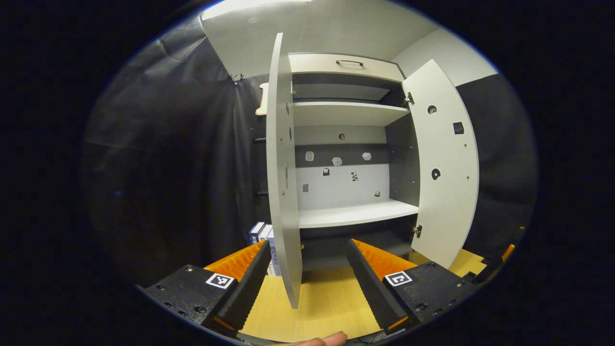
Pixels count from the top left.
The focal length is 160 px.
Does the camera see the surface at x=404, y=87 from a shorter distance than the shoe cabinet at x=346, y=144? yes
